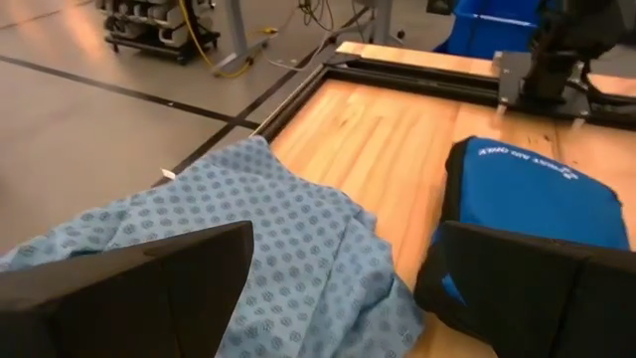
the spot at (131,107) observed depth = 2.2 metres
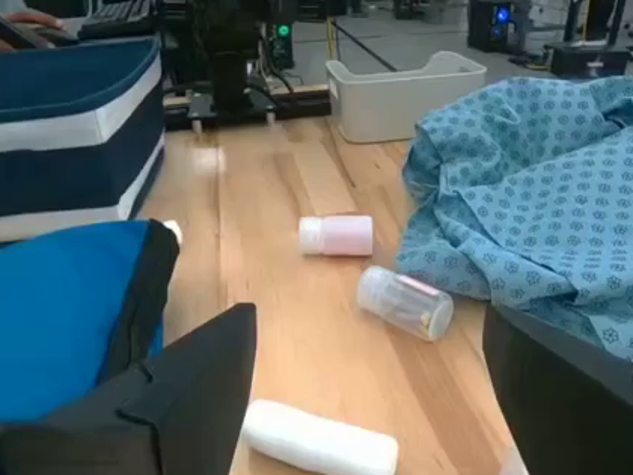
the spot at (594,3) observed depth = 4.1 metres
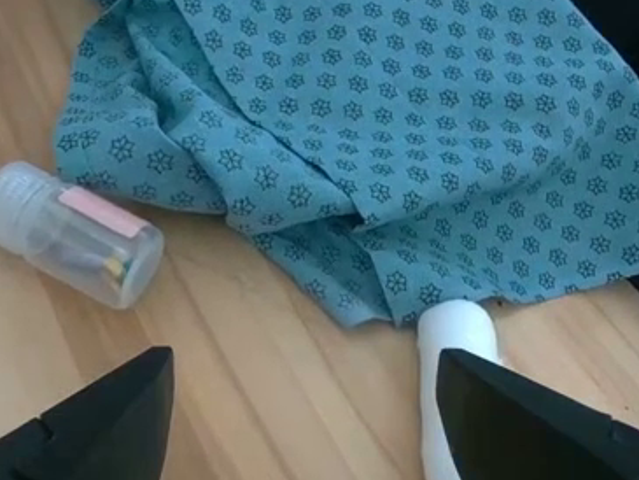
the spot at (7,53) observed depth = 0.3 metres
